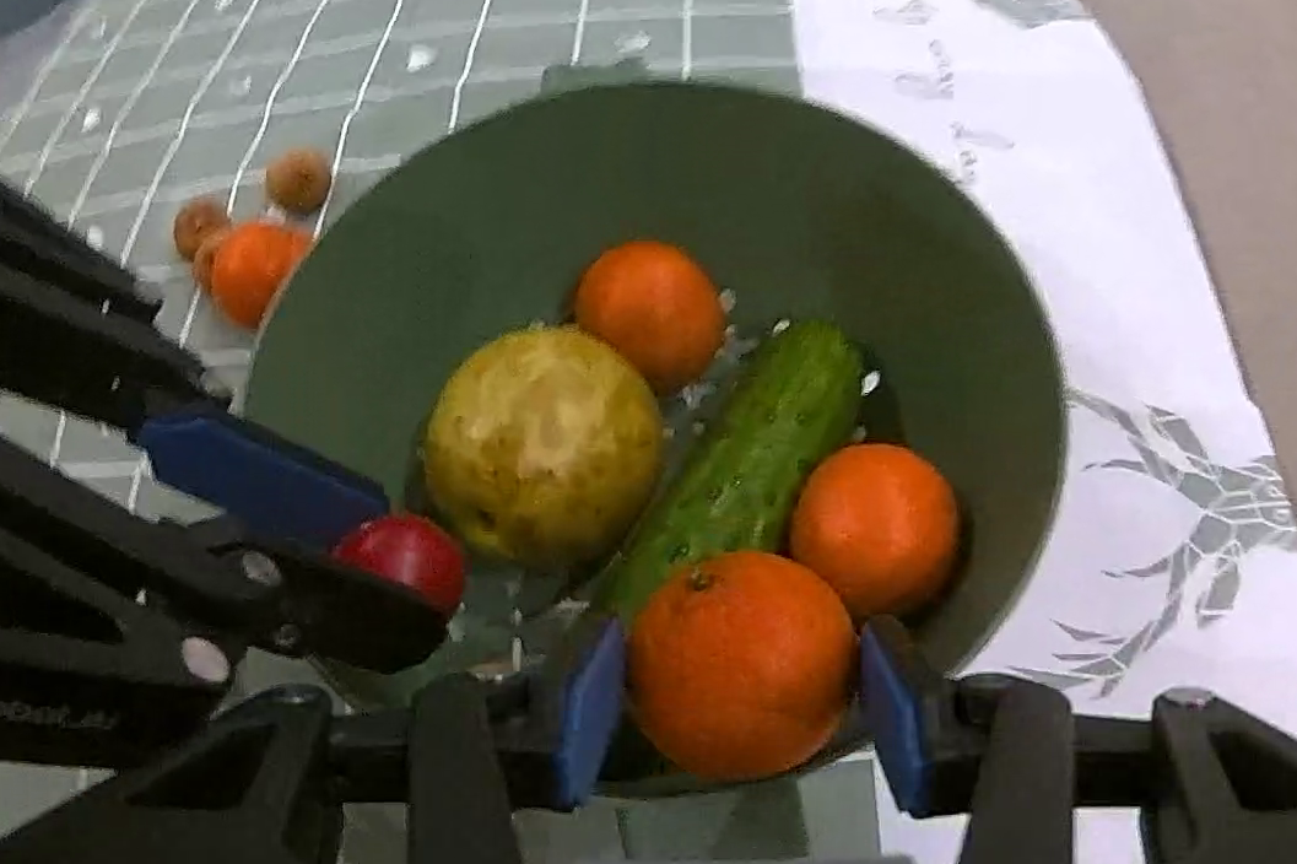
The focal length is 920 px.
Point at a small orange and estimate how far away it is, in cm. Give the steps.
Location: (876, 524)
Edges: (818, 468), (941, 587)
Apparent span = √((941 − 818)² + (587 − 468)²) = 171 px
Actual span ≈ 4.2 cm
Distance = focal length × actual span ÷ apparent span = 920 × 4.2 ÷ 171 = 22.6 cm
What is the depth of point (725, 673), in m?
0.132
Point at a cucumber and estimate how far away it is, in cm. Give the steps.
Location: (788, 414)
Edges: (692, 450), (790, 518)
Apparent span = √((790 − 692)² + (518 − 450)²) = 119 px
Actual span ≈ 3.1 cm
Distance = focal length × actual span ÷ apparent span = 920 × 3.1 ÷ 119 = 24.0 cm
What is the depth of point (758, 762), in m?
0.133
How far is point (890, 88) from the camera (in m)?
0.372
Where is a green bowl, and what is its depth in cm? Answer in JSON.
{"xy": [801, 209], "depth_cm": 26.6}
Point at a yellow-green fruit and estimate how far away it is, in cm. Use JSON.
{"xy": [542, 441], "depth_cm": 21.8}
